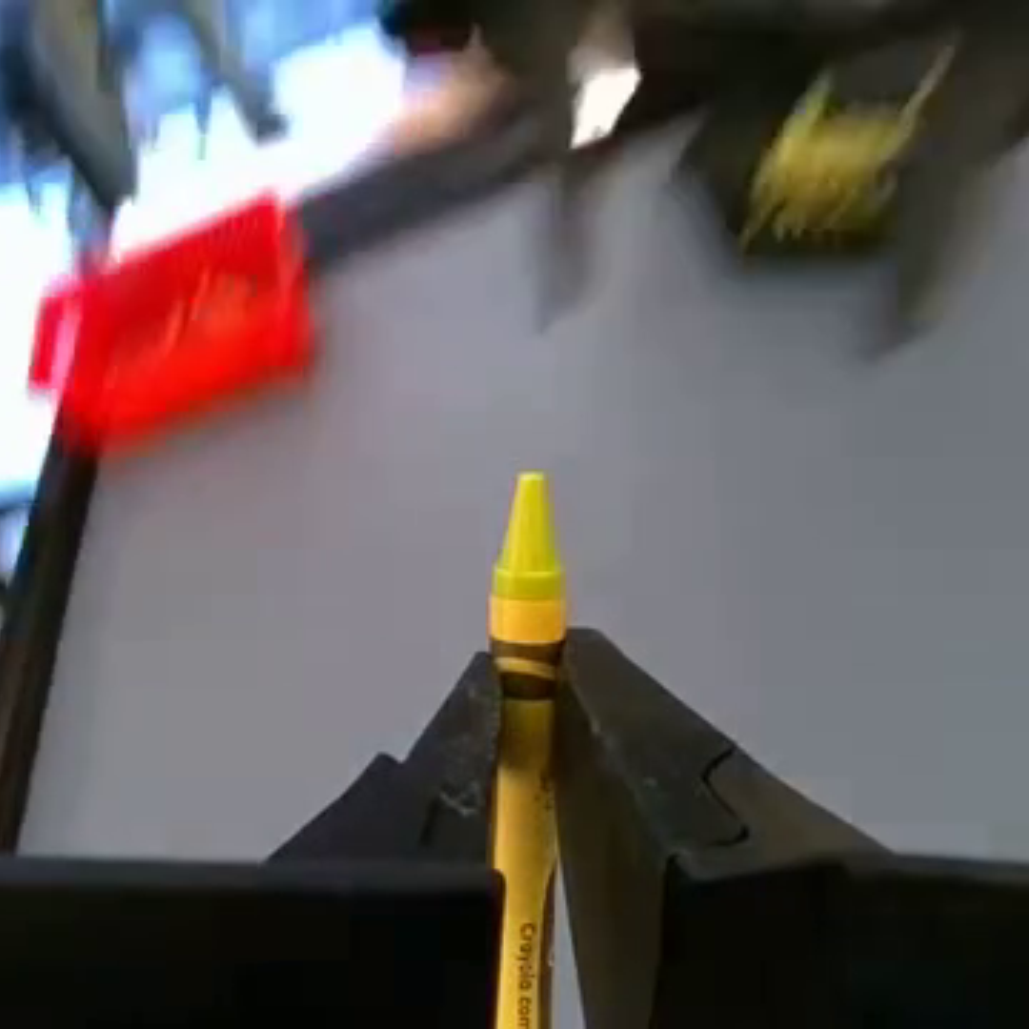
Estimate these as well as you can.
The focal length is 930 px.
(1) The yellow crayon seen at <530, 581> — depth?
Solution: The estimated depth of the yellow crayon seen at <530, 581> from the camera is 9.8 centimetres.
(2) narrower than 8 centimetres, the red tray seen at <130, 324>?
Solution: No.
(3) Give me the direct distance from the red tray seen at <130, 324> to the yellow crayon seen at <530, 581>.
Solution: The straight-line distance between the red tray seen at <130, 324> and the yellow crayon seen at <530, 581> is 49.7 centimetres.
